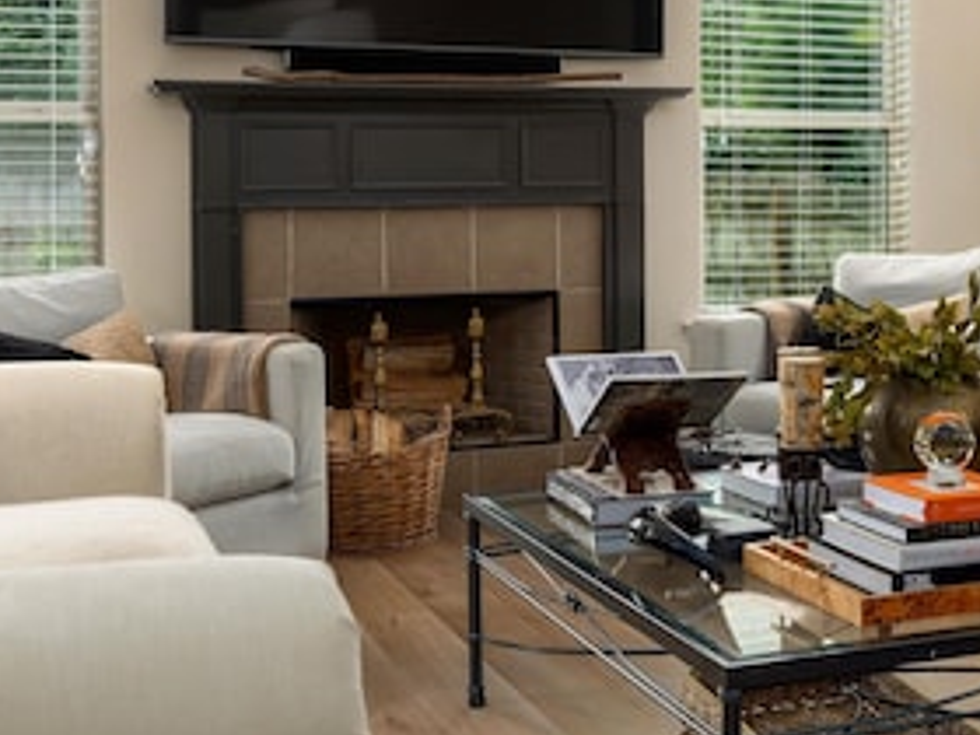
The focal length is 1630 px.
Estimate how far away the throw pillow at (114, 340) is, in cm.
410.7
